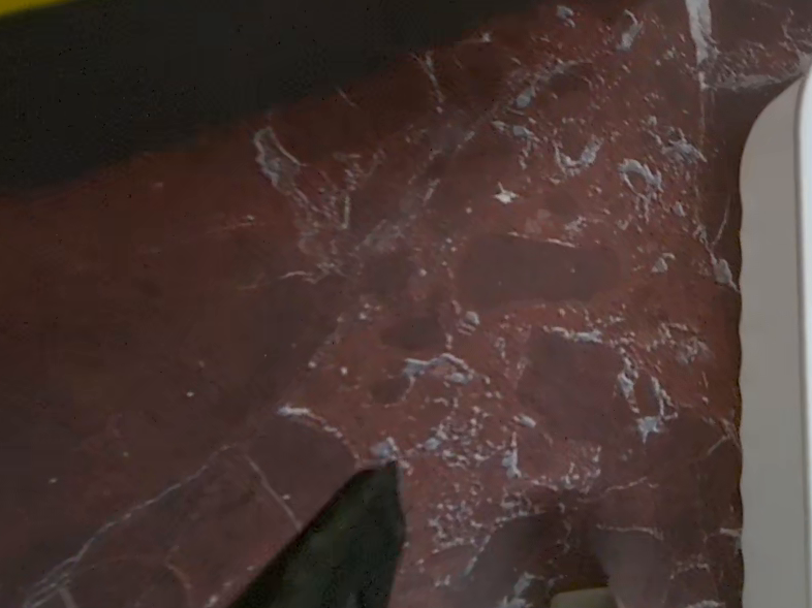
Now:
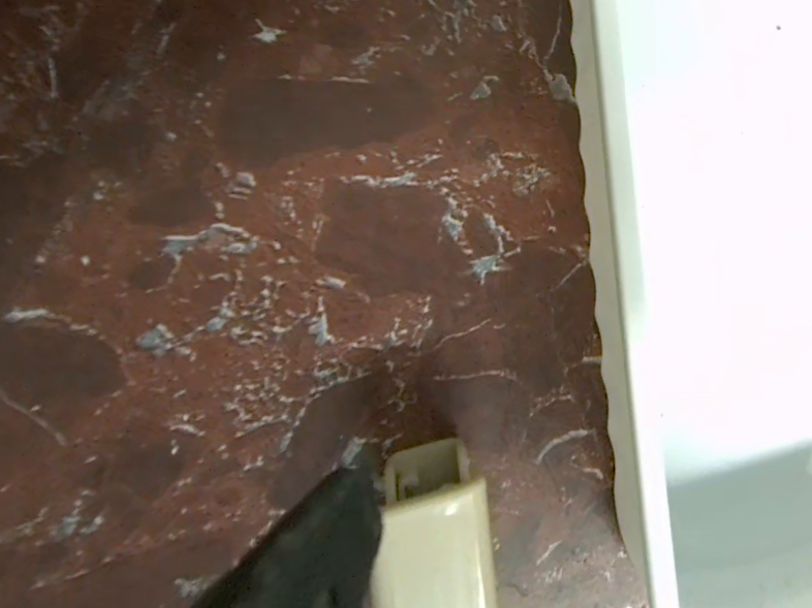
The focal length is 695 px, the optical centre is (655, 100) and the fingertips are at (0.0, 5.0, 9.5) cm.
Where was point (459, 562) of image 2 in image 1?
out of view
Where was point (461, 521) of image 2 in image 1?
out of view
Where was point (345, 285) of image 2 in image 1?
[535, 425]
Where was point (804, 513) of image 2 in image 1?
out of view
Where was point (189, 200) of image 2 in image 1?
[428, 330]
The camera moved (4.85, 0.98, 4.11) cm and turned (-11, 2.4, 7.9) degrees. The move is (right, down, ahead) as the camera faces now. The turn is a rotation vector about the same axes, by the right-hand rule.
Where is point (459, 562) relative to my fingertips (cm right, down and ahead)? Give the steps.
In image 1: out of view, so can't triangulate
Depth by eye ≈ 15.9 cm
Right of the camera ≈ -4.5 cm
Down from the camera ≈ 9.9 cm
Offset = (right, down, depth) - fingertips = (-4.5, 9.9, 15.9) - (0.0, 5.0, 9.5) = (-4.5, 4.9, 6.4) cm
Is that point where the fingertips would close? no
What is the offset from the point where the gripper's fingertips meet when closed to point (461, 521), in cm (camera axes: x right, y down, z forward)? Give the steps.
In image 1: out of view, so can't triangulate
Depth by eye ≈ 16.0 cm
Right of the camera ≈ -4.5 cm
Down from the camera ≈ 9.1 cm
Offset = (right, down, depth) - fingertips = (-4.5, 9.1, 16.0) - (0.0, 5.0, 9.5) = (-4.5, 4.1, 6.5) cm
Is that point where the fingertips would close? no
